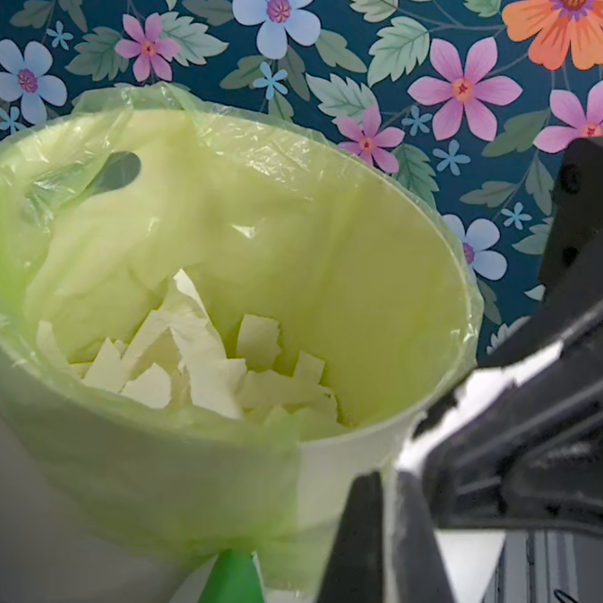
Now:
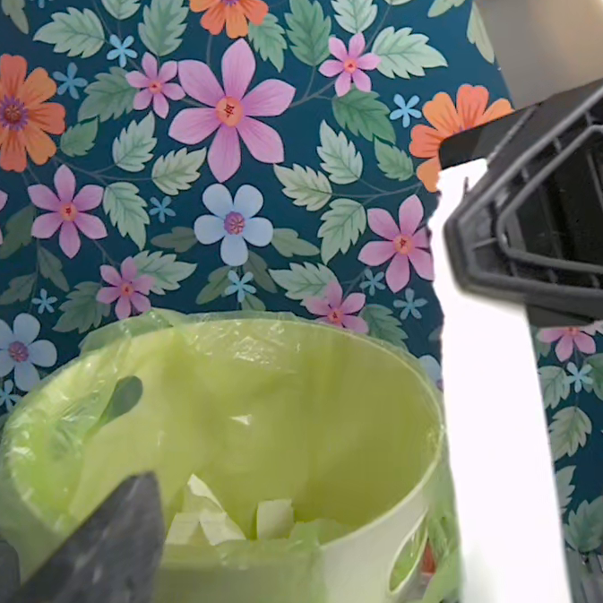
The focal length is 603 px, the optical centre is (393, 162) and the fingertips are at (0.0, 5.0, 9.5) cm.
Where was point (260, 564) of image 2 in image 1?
[225, 443]
